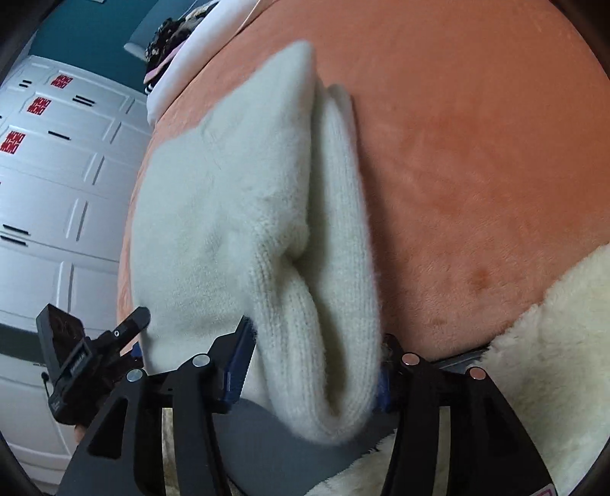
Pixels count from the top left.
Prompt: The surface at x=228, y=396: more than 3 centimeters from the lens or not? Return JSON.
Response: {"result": true}

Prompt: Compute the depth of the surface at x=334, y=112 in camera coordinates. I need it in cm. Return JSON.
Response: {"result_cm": 13.0}

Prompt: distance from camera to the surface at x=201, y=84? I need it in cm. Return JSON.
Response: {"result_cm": 50.6}

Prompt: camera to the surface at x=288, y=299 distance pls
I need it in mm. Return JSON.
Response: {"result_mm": 97}

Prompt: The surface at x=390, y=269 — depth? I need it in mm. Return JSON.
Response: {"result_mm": 114}

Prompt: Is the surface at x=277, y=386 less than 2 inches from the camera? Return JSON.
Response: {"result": false}

